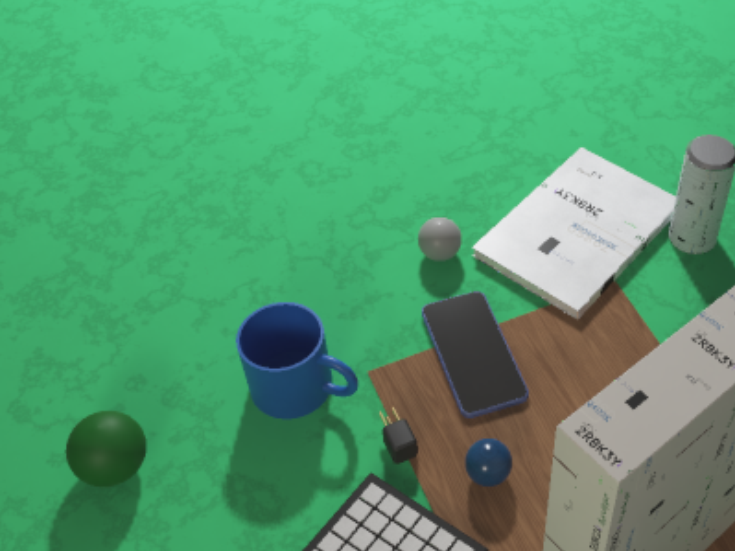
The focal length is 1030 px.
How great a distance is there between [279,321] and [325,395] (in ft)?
0.273

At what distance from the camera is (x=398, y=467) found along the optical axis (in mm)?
952

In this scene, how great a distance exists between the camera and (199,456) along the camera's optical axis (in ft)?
3.213

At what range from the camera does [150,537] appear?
93.1 cm

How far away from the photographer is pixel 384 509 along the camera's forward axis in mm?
905

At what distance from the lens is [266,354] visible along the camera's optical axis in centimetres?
103.2

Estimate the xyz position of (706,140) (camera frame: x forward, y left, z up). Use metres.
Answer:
(1.010, -0.344, 0.137)

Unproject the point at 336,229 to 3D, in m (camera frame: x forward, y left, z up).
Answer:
(1.153, 0.033, 0.051)

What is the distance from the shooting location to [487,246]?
3.603 feet

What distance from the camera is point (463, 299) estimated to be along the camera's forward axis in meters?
1.061

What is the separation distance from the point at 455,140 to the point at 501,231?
0.564ft

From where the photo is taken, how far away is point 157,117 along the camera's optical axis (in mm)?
1298

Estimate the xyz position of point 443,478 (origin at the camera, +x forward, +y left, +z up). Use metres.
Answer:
(0.938, -0.069, -0.184)

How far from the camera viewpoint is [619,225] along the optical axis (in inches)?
43.40
